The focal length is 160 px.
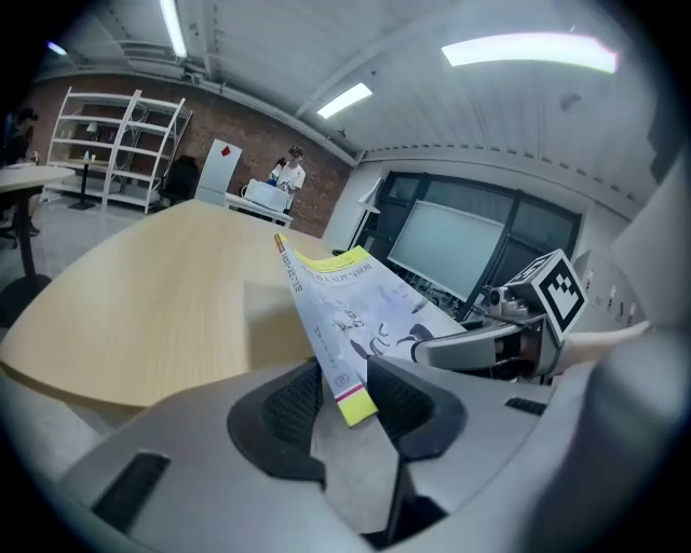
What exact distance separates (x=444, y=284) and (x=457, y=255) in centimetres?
48.9

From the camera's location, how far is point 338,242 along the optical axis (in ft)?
12.544

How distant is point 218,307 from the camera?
6.93 inches

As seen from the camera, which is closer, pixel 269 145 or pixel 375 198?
pixel 375 198

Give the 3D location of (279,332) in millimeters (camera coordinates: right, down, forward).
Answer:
(-83, 70, 193)

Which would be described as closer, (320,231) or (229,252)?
(229,252)

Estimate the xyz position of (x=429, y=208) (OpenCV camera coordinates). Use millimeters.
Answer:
(1507, -1216, 2592)

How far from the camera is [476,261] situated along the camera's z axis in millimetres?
1959

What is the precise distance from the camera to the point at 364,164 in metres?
3.553

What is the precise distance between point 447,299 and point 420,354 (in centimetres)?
261.5

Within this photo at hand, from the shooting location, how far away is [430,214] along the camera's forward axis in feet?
8.435

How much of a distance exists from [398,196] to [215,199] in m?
3.566

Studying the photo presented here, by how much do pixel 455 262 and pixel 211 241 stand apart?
8.992 ft

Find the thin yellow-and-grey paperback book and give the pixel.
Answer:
(356, 308)

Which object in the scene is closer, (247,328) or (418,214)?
(247,328)

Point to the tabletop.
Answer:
[141,314]

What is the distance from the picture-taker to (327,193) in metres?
3.936

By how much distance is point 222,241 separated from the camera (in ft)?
1.187

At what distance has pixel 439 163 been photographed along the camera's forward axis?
7.074 ft
